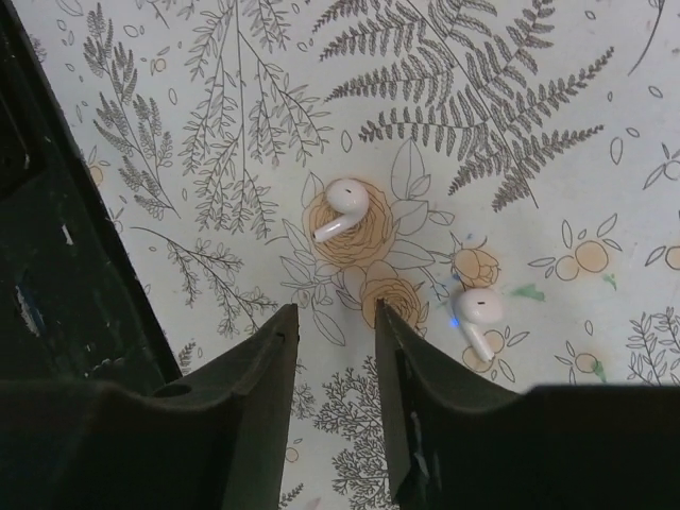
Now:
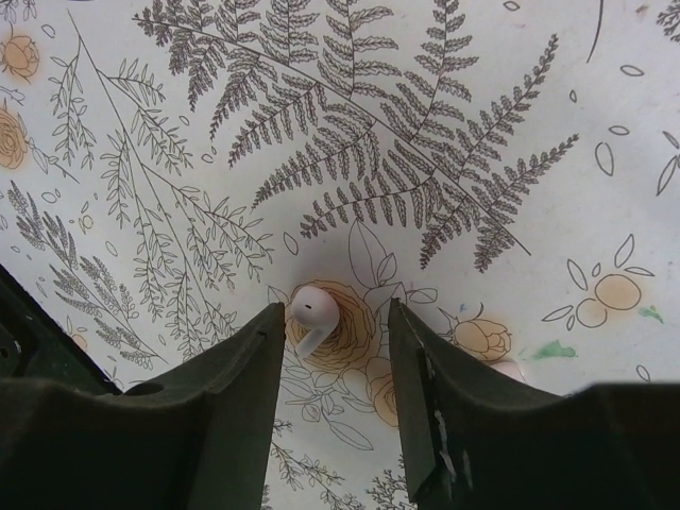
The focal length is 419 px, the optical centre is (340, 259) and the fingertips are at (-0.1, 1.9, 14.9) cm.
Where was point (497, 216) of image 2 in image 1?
[523, 169]
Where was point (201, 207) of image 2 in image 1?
[278, 86]
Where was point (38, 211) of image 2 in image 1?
[113, 40]
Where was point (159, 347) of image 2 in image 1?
[178, 201]
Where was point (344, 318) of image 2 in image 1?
[366, 218]
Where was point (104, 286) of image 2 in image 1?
[149, 128]
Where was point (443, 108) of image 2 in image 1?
[513, 73]
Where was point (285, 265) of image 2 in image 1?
[333, 158]
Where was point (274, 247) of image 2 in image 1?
[330, 139]
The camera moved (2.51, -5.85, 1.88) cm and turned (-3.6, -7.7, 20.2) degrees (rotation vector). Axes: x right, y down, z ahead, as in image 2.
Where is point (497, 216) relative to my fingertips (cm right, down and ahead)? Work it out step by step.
Same point in image 1: (523, 169)
Lens distortion: small
Without the rotation = (523, 169) rotated by (3.6, 7.7, -20.2) degrees = (546, 61)
Shift in y = 61 - 216 = -155 px
Pixels from centre = 61 - 259 = -198 px
Depth = (focal length · move down - pixels from centre · move ahead) / shift = (419 · (-5.85) - (-198) · 1.88) / (-155) = (-2451.15 - (-372.24)) / (-155) = -2078.91 / (-155) = 13.4 cm
Right of the camera = (x - centre x) · depth / focal length = (497 - 340) · 13.4 / 419 = 5.0 cm
Down from the camera = (y - centre y) · depth / focal length = (216 - 259) · 13.4 / 419 = -1.4 cm
From the fingertips = (right, down, depth) - fingertips = (5.0, -1.4, 13.4) - (-0.1, 1.9, 14.9) = (5.1, -3.3, -1.5) cm
Between the fingers? no
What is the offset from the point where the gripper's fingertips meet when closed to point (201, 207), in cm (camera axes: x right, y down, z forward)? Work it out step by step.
Same point in image 1: (278, 86)
Lens distortion: small
Without the rotation = (278, 86) rotated by (3.6, 7.7, -20.2) degrees = (272, 82)
Shift in y = 82 - 207 = -125 px
Pixels from centre = 82 - 259 = -177 px
Depth = (focal length · move down - pixels from centre · move ahead) / shift = (419 · (-5.85) - (-177) · 1.88) / (-125) = (-2451.15 - (-332.76)) / (-125) = -2118.39 / (-125) = 16.9 cm
Right of the camera = (x - centre x) · depth / focal length = (201 - 340) · 16.9 / 419 = -5.6 cm
Down from the camera = (y - centre y) · depth / focal length = (207 - 259) · 16.9 / 419 = -2.1 cm
From the fingertips = (right, down, depth) - fingertips = (-5.6, -2.1, 16.9) - (-0.1, 1.9, 14.9) = (-5.5, -4.0, 2.0) cm
Between the fingers? no
